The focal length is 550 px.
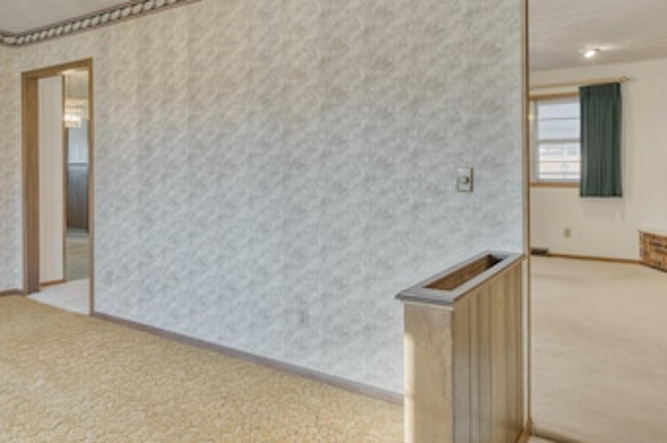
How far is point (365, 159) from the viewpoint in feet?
10.4

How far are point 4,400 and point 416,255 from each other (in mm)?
2360

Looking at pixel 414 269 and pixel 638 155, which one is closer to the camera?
pixel 414 269

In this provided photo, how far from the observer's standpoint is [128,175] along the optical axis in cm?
434

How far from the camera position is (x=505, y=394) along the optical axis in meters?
2.48

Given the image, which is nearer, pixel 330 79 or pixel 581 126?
pixel 330 79

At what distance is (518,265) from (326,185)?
118cm

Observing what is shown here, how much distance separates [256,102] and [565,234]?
18.8 feet

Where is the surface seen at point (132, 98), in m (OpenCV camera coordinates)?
(-1.61, -0.99, 4.24)

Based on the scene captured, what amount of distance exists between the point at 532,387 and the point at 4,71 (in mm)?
5206

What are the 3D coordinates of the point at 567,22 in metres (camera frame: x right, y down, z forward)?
(2.11, -1.82, 4.97)

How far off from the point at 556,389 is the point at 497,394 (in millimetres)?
1246

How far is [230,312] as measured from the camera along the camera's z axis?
12.6 feet

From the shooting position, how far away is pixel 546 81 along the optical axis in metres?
7.69

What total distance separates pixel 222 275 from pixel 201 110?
117cm

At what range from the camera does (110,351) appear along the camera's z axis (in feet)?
12.5

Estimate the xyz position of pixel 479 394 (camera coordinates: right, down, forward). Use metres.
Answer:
(0.51, 0.60, 2.09)

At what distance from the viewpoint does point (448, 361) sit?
179cm

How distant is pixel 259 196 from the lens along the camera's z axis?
359 centimetres

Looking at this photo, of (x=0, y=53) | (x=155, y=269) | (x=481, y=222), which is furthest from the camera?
(x=0, y=53)

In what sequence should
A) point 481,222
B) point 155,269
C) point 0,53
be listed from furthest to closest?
1. point 0,53
2. point 155,269
3. point 481,222

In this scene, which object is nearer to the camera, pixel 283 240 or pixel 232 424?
pixel 232 424

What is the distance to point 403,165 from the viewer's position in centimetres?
304
